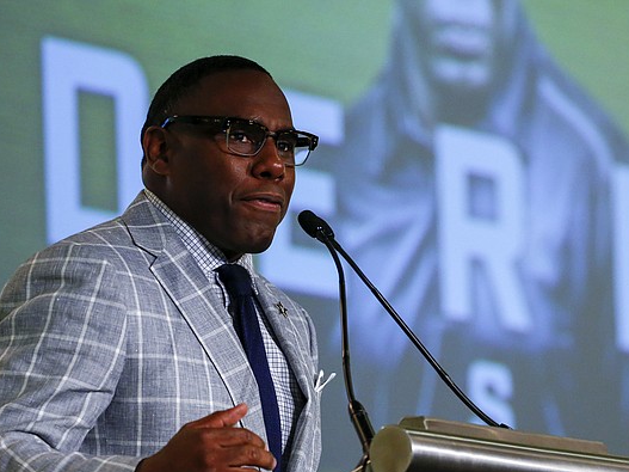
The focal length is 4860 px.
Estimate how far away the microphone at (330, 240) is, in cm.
518.8
